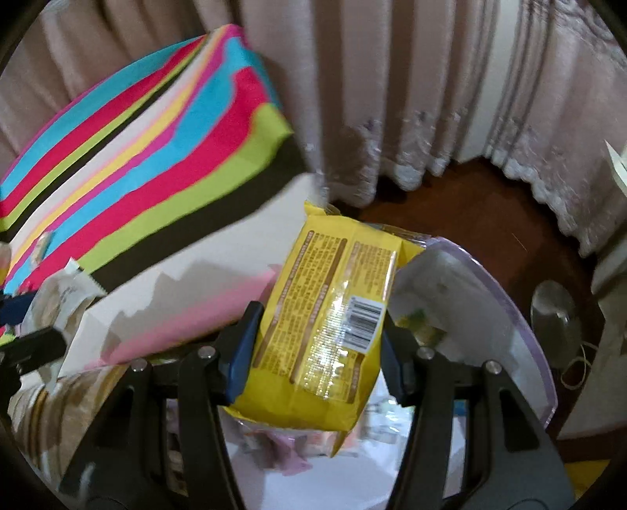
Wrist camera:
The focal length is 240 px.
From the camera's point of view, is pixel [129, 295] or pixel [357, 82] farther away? pixel [357, 82]
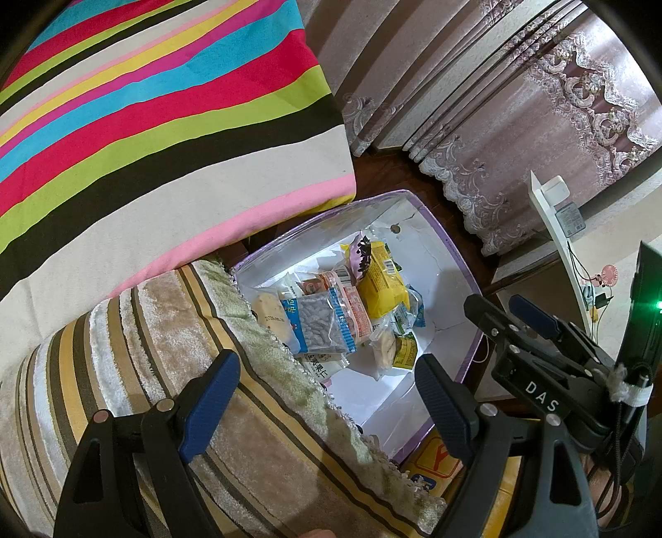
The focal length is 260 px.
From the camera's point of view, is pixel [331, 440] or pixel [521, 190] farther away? pixel [521, 190]
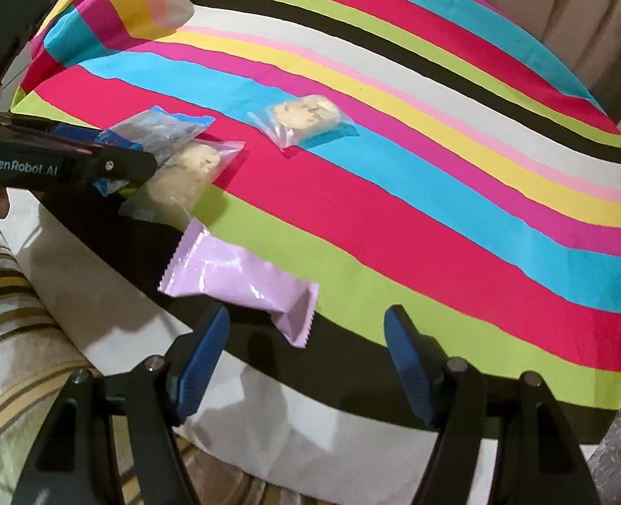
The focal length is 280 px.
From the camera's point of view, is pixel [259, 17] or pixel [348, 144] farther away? pixel [259, 17]
